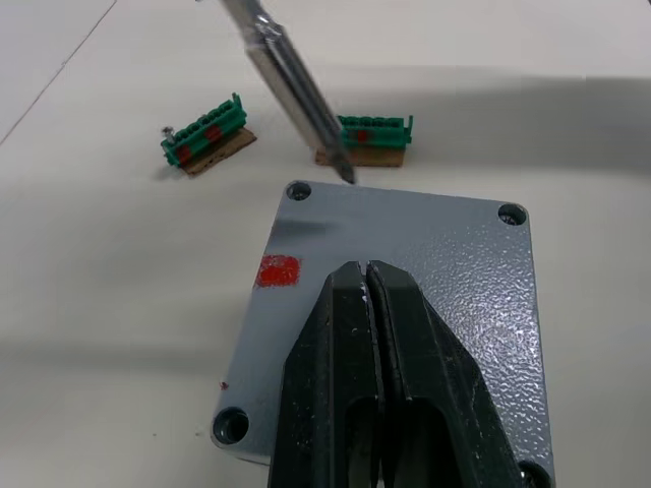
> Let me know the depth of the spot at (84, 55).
around 10.5 inches
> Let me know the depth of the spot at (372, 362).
around 2.6 inches
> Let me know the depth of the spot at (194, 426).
around 4.9 inches
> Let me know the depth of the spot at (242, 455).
around 3.2 inches
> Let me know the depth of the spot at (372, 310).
around 3.4 inches
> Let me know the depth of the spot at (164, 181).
around 7.8 inches
